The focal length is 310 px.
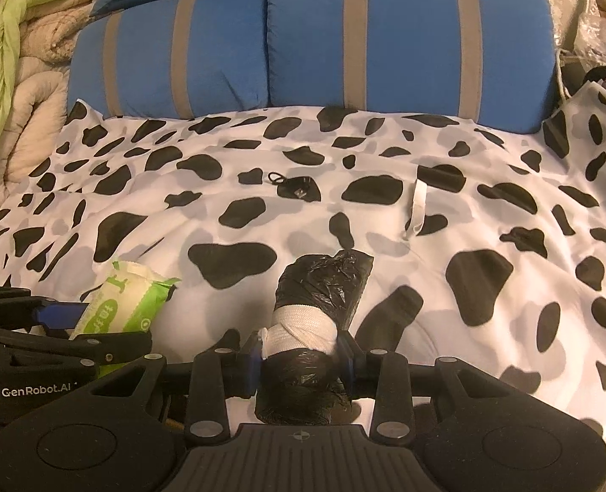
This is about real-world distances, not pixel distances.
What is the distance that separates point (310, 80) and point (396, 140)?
0.734 ft

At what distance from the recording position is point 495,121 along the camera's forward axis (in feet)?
1.616

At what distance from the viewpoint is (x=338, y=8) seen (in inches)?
18.80

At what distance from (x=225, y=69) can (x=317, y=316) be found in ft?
2.086

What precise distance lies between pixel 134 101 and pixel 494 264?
806mm

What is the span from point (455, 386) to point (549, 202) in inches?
16.06

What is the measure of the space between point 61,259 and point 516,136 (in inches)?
31.02

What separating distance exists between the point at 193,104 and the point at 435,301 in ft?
2.125

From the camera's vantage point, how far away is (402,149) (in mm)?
468

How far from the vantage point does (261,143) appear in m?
0.522

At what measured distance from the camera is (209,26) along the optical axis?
0.551 m

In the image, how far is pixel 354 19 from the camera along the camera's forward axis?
1.570 ft

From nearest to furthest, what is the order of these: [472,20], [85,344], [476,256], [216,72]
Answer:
1. [85,344]
2. [476,256]
3. [472,20]
4. [216,72]

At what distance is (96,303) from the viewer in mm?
180

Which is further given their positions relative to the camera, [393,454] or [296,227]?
[296,227]

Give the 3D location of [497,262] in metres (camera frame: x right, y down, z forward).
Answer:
(0.195, 0.015, 0.277)

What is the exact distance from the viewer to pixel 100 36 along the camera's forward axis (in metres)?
0.565

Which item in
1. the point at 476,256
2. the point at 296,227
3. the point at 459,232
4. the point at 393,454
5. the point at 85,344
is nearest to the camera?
the point at 393,454

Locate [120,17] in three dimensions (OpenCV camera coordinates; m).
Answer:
(-0.454, -0.585, 0.546)

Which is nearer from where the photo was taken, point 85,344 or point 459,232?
point 85,344

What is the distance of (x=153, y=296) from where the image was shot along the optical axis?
18.4 centimetres

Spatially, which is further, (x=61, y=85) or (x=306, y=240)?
(x=61, y=85)

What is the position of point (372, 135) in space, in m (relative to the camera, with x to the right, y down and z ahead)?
(0.118, -0.188, 0.512)
